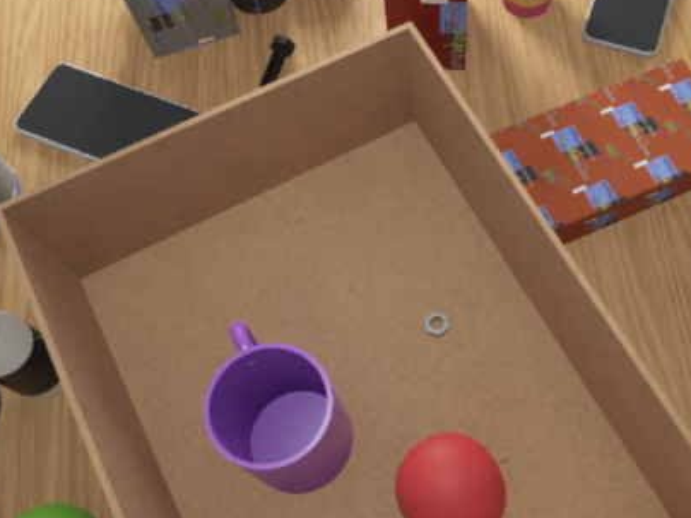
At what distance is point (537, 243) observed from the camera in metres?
0.514

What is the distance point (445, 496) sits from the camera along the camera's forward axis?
1.556 ft

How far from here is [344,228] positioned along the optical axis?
25.06 inches

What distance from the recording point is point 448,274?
0.610 metres

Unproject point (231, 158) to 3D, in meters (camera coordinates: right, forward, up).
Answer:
(-0.081, 0.600, 0.073)

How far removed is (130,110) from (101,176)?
0.524 ft

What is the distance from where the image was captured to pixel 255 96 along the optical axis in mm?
553

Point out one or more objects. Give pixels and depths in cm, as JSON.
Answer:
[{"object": "mug", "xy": [277, 416], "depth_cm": 57.8}]

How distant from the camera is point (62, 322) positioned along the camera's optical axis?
1.762ft

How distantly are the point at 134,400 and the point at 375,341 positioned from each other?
0.583 ft

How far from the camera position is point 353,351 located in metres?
0.595

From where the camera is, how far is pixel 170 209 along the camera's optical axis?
62.0cm

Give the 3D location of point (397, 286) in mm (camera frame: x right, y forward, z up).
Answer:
(41, 611, -21)
